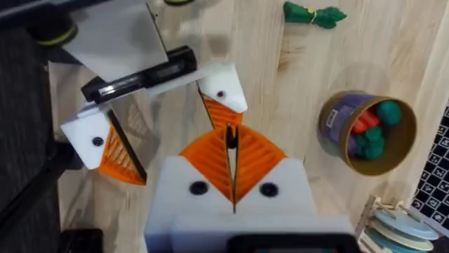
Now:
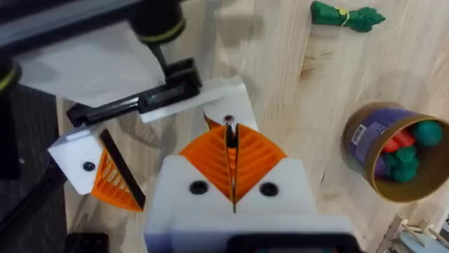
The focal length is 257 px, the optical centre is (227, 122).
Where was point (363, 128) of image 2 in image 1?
[335, 112]
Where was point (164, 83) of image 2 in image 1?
[166, 60]
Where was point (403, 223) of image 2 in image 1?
[376, 201]
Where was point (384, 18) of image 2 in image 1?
[345, 15]
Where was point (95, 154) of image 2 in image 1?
[104, 130]
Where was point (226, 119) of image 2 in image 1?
[218, 95]
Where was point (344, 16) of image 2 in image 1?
[312, 14]
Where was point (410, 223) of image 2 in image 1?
[383, 202]
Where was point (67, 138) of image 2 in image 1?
[78, 115]
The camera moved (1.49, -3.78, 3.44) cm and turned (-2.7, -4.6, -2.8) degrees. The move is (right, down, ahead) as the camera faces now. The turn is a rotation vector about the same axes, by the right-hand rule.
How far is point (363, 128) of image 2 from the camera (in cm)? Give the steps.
In image 1: (335, 112)
Lens distortion: small
Without the rotation = (335, 112) rotated by (2.7, 4.6, 2.8) degrees = (361, 105)
Shift in y = 105 - 128 = -23 px
Pixels from centre = 105 - 122 = -17 px
Depth = (focal length * move down - pixels from centre * move ahead) / shift = (257 * (-3.78) - (-17) * 3.44) / (-23) = (-971.46 - (-58.48)) / (-23) = -912.98 / (-23) = 39.7 cm
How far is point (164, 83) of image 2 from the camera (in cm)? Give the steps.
In image 1: (166, 60)
Lens distortion: small
Without the rotation = (166, 60) rotated by (2.7, 4.6, 2.8) degrees = (190, 46)
Shift in y = 46 - 83 = -37 px
Pixels from centre = 46 - 122 = -76 px
Depth = (focal length * move down - pixels from centre * move ahead) / shift = (257 * (-3.78) - (-76) * 3.44) / (-37) = (-971.46 - (-261.44)) / (-37) = -710.02 / (-37) = 19.2 cm
